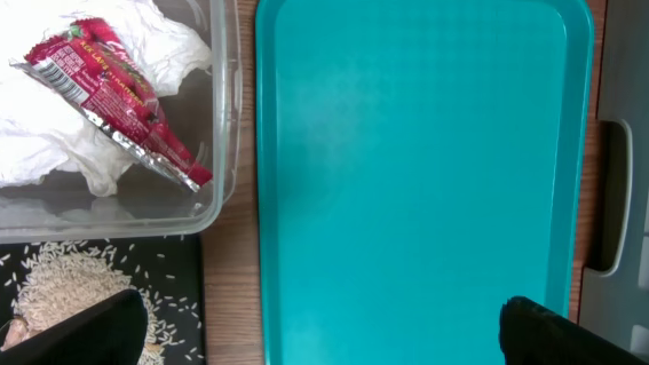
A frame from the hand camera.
Input: Okay, the surface at (316, 76) versus the surface at (129, 9): which one's closer to the camera?
(1) the surface at (316, 76)
(2) the surface at (129, 9)
Output: 2
Input: How far into the scene is the surface at (499, 264), counting from the camera?
(1) 30.8 inches
(2) 21.0 inches
(3) 14.4 inches
Output: 3
Input: Let me know the depth of the surface at (405, 44).
(1) 12.4 inches
(2) 6.4 inches
Output: 1
